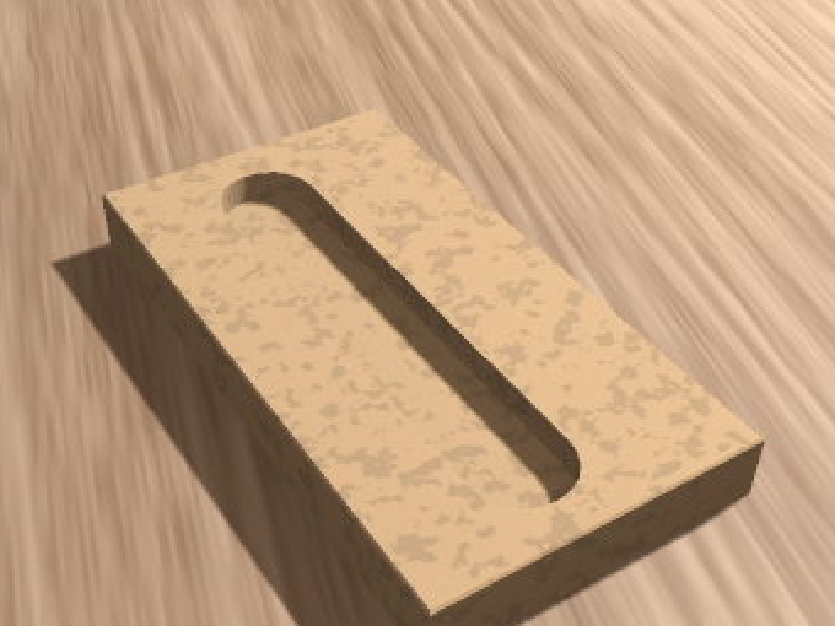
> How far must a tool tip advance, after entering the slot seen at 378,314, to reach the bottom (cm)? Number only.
0.7
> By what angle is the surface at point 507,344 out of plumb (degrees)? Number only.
90
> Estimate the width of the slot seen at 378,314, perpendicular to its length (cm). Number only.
2.2
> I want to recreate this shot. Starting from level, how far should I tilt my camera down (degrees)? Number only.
40
